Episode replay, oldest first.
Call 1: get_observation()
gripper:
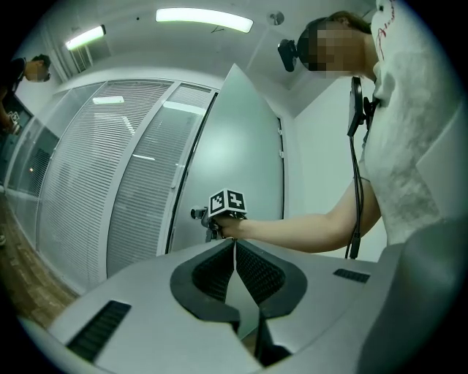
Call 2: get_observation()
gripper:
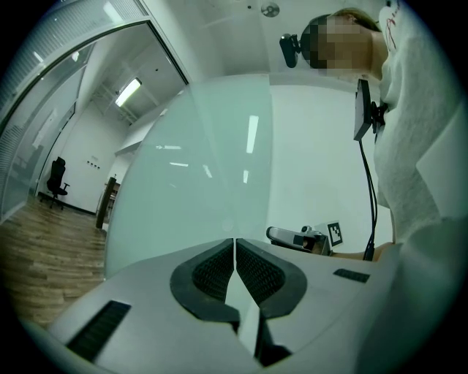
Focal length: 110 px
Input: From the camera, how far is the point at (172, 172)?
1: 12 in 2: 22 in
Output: 2
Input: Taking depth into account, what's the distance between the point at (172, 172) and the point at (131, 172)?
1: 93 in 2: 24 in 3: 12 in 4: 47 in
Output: 3
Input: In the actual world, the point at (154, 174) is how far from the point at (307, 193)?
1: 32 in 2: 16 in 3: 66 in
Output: 1
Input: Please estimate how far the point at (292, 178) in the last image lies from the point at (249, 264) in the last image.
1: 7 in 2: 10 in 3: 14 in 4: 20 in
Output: 4
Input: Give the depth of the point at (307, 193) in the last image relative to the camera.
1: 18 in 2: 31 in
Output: 1
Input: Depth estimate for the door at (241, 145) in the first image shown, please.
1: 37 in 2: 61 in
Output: 1
